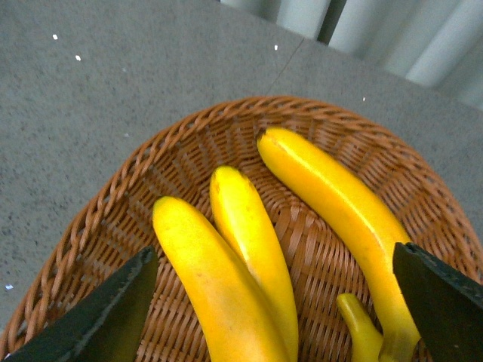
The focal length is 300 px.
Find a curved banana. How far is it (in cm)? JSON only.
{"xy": [240, 331], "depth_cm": 15.5}
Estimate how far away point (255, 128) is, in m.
0.254
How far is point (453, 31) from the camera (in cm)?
35.5
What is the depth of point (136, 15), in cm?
39.0
